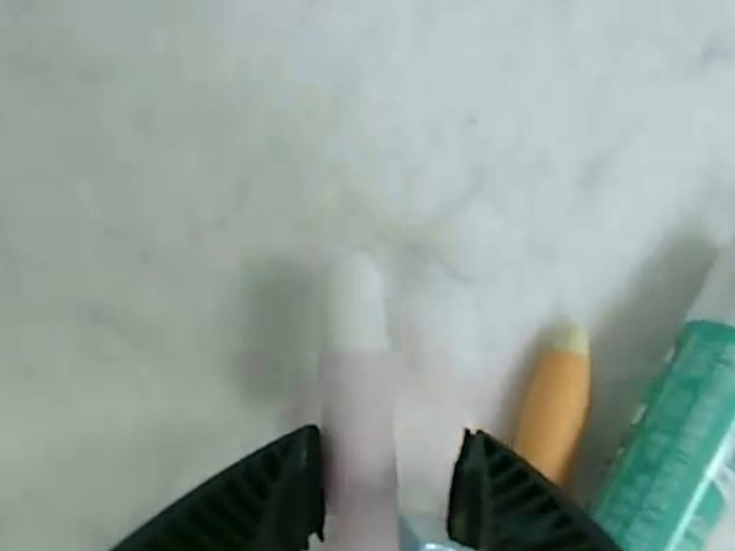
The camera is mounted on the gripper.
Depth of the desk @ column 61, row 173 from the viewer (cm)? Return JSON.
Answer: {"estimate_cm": 14.1}
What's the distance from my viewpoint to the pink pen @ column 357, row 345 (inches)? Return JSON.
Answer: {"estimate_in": 5.2}
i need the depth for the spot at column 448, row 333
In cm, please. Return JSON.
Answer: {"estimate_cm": 15.5}
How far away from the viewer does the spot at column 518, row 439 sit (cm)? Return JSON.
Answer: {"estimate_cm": 15.4}
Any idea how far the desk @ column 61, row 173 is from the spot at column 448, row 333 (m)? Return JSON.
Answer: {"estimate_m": 0.079}
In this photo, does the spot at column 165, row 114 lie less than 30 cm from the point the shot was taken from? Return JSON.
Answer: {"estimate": true}
